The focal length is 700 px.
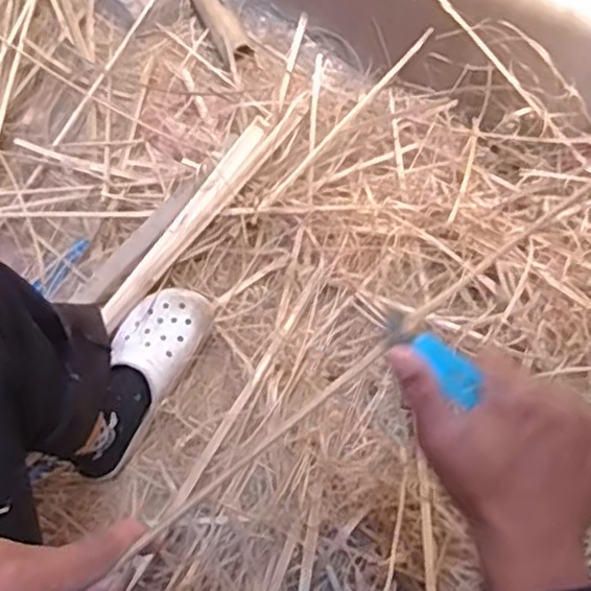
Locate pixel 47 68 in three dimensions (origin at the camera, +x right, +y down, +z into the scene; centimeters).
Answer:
(-40.5, -37.1, 111.9)

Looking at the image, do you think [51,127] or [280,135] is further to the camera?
[51,127]

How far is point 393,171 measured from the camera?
975 millimetres

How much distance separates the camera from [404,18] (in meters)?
1.03

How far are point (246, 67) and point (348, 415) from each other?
1.996 feet

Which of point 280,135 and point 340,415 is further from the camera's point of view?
point 280,135

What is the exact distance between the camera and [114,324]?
0.88 metres

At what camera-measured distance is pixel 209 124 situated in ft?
3.51

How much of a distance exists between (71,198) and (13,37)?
33.7 cm

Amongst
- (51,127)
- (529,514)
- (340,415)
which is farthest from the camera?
(51,127)

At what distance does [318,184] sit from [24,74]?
529 mm

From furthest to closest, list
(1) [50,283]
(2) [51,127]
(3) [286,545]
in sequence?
1. (2) [51,127]
2. (1) [50,283]
3. (3) [286,545]

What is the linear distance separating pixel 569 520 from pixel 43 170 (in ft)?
2.95

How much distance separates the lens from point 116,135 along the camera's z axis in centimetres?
108.7

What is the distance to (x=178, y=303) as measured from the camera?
0.88m

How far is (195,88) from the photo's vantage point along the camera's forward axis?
1110 millimetres

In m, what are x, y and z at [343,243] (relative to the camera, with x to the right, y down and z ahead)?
(0.063, -0.070, 0.946)

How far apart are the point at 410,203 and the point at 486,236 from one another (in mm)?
109

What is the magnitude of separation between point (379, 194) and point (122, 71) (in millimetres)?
478

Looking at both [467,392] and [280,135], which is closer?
[467,392]

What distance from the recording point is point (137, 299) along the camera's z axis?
2.923 feet

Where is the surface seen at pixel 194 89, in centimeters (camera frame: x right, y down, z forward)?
(-16.1, -33.0, 110.7)

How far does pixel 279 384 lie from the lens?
34.36 inches
